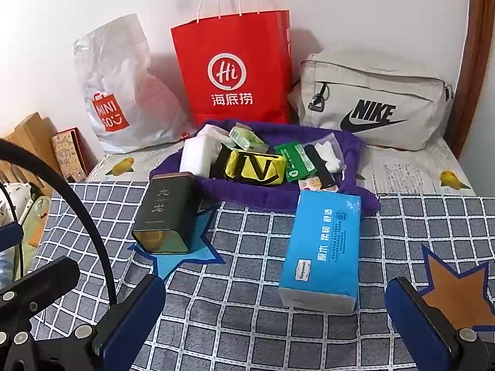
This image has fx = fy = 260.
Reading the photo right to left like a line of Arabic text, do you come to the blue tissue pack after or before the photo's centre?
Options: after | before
before
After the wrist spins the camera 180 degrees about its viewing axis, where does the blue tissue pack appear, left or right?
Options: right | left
left
